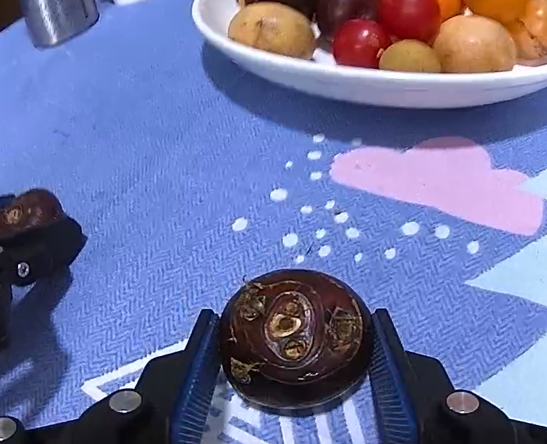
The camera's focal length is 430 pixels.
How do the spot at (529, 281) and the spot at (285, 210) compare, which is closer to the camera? spot at (529, 281)
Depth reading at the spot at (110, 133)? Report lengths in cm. 22.1
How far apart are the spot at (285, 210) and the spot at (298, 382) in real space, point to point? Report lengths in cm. 7.9
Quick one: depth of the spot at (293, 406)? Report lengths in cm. 10.9
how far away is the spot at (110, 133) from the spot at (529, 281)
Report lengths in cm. 21.2
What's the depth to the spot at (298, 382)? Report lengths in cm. 10.4
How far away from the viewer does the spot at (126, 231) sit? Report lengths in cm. 17.3
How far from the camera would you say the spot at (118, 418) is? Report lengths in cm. 7.3
